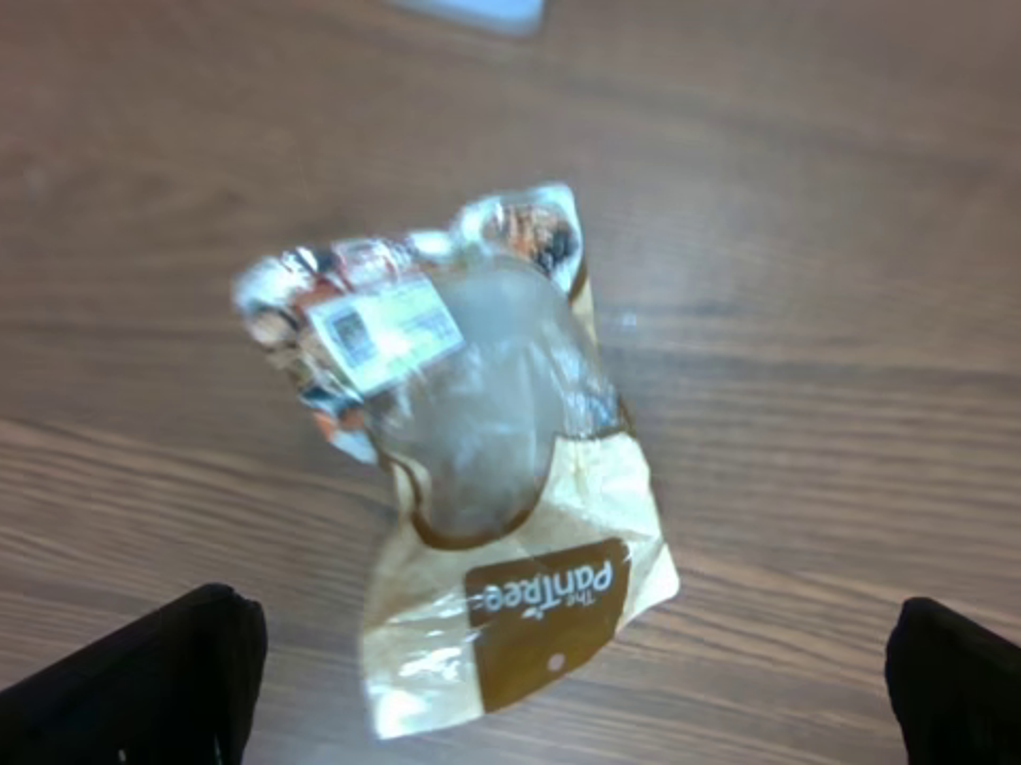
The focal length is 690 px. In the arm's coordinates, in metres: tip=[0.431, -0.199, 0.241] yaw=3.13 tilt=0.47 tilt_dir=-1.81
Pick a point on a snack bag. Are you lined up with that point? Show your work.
Snack bag: pixel (462, 460)
Going straight down, the gripper lands at: (516, 463)
Offset right in the image: about -0.022 m
Offset up in the image: about 0.001 m
Image right, in the arm's axes = (cos(yaw), sin(yaw)) = (cos(3.13), sin(3.13)) = (-1.000, 0.012)
Image up, in the arm's axes = (-sin(yaw), cos(yaw)) = (-0.012, -1.000)
Move = offset right * image right + offset up * image up = -0.022 * (-1.000, 0.012) + 0.001 * (-0.012, -1.000) = (0.022, -0.001) m
Target = tip + move = (0.431, -0.199) + (0.022, -0.001) = (0.453, -0.200) m
Length of the move = sqrt(0.022^2 + (-0.001)^2) = 0.022 m
Lined up (within 0.02 m)? 0.022 >= 0.02, so no
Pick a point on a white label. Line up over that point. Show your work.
White label: pixel (381, 321)
Going straight down, the gripper lands at: (516, 463)
Offset right in the image: about -0.054 m
Offset up in the image: about 0.057 m
Image right, in the arm's axes = (cos(yaw), sin(yaw)) = (cos(3.13), sin(3.13)) = (-1.000, 0.012)
Image up, in the arm's axes = (-sin(yaw), cos(yaw)) = (-0.012, -1.000)
Move = offset right * image right + offset up * image up = -0.054 * (-1.000, 0.012) + 0.057 * (-0.012, -1.000) = (0.053, -0.058) m
Target = tip + move = (0.431, -0.199) + (0.053, -0.058) = (0.484, -0.257) m
Length of the move = sqrt(0.053^2 + (-0.058)^2) = 0.079 m
Lined up already (within 0.02 m)? 0.079 >= 0.02, so no
